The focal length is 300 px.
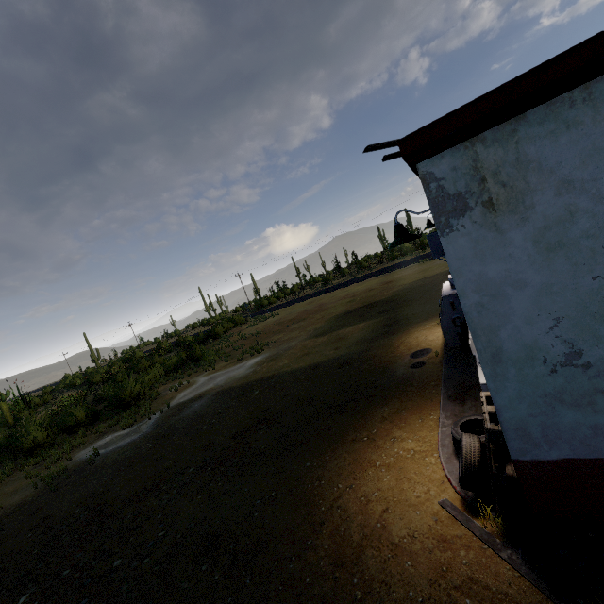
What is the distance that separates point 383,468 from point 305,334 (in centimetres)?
1502

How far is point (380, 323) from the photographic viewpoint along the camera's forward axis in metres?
14.9

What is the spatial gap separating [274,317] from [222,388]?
2054 centimetres

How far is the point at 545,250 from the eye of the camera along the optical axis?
103 inches

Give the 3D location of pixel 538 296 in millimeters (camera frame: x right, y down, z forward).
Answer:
(2127, -47, 2717)

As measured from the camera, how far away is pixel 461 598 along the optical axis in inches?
115

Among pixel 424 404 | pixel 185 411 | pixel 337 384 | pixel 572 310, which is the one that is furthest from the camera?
pixel 185 411

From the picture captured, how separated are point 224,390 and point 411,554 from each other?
484 inches

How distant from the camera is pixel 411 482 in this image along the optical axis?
14.7ft

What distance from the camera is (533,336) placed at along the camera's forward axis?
2809 millimetres

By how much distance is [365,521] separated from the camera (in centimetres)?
416

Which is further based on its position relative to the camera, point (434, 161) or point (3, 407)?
point (3, 407)

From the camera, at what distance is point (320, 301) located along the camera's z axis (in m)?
33.6

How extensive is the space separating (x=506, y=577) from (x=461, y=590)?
0.45m

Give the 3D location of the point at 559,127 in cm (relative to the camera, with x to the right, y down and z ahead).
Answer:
(203, -138, 239)

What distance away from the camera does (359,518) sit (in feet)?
13.9

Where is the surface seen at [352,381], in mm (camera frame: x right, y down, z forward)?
(1549, 2447, 9266)

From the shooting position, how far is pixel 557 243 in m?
2.57

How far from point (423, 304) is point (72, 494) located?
15965 millimetres

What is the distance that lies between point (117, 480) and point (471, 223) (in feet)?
37.1

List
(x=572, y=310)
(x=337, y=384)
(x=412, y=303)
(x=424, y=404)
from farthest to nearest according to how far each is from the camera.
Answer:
(x=412, y=303)
(x=337, y=384)
(x=424, y=404)
(x=572, y=310)

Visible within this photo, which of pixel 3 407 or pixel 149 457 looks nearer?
pixel 149 457
